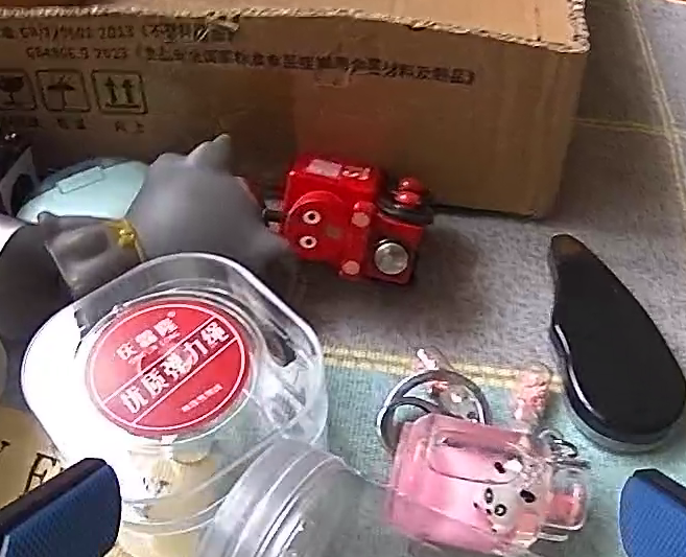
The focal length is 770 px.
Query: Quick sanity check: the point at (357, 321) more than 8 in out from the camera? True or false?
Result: true
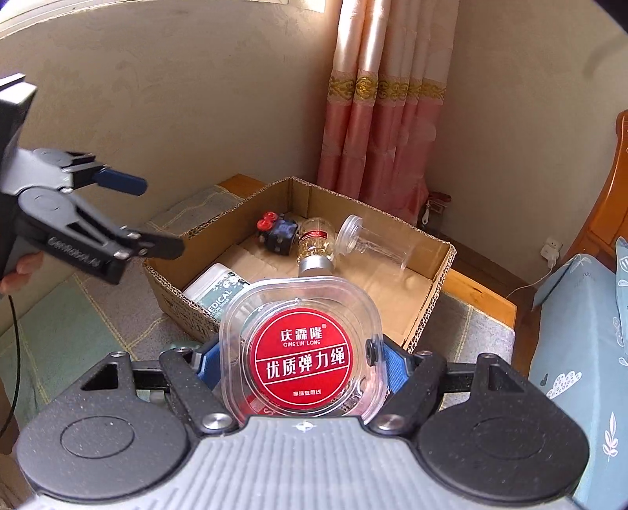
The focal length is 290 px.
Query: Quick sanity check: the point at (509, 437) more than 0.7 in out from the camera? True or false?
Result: true
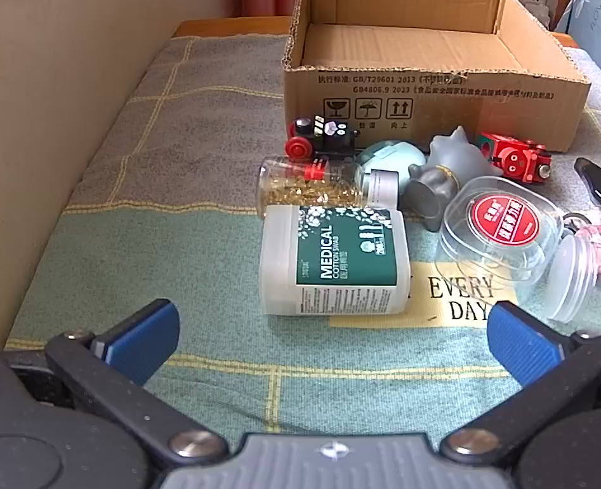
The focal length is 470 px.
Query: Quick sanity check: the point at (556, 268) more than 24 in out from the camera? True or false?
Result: false
